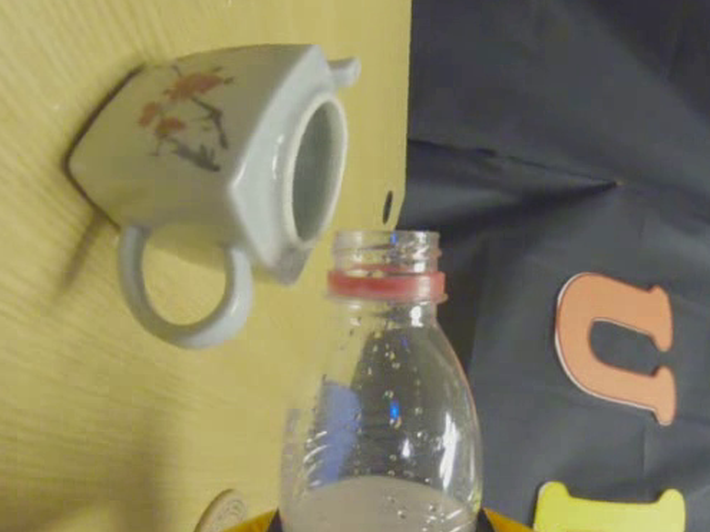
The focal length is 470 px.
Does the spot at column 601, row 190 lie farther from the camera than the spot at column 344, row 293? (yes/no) Yes
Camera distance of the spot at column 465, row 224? 86.8 cm
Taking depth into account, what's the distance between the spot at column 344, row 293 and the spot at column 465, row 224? 79.0 cm
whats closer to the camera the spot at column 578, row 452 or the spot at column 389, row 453 The spot at column 389, row 453
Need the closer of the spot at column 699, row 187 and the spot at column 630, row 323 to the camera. The spot at column 630, row 323
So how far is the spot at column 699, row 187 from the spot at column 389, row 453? 115.1 cm
